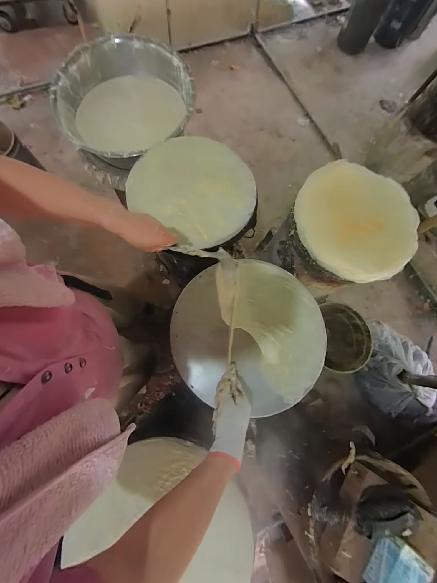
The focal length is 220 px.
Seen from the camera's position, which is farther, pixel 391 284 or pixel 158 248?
pixel 391 284

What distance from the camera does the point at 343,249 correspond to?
0.682 metres

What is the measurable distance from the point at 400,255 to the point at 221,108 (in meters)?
1.793

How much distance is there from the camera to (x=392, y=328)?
138.2 centimetres

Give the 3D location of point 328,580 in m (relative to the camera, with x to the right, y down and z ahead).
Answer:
(0.256, 0.676, 0.544)

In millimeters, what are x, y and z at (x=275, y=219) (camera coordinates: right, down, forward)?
(381, -495, 1517)

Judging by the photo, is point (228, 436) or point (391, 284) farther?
point (391, 284)

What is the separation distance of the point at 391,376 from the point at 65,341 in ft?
5.149

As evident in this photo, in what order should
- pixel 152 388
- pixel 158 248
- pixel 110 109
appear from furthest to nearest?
pixel 152 388, pixel 110 109, pixel 158 248

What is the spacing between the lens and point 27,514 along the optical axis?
0.163m

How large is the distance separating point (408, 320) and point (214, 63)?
246.9cm

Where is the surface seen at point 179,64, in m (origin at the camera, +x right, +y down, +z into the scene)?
(-0.162, -0.919, 0.864)

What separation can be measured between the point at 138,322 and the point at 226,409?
862mm

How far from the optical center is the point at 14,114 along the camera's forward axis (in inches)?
64.25

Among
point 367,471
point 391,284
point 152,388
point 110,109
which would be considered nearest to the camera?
point 367,471

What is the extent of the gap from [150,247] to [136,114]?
880mm

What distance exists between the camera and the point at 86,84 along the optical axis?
36.65 inches

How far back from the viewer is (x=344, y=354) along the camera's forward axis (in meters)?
1.067

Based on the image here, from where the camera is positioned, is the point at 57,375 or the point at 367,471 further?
the point at 367,471

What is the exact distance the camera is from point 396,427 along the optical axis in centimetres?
117.3

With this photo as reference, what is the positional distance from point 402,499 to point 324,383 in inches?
30.28

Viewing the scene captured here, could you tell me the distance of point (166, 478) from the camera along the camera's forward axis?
19.11 inches

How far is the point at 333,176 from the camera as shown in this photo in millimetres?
701
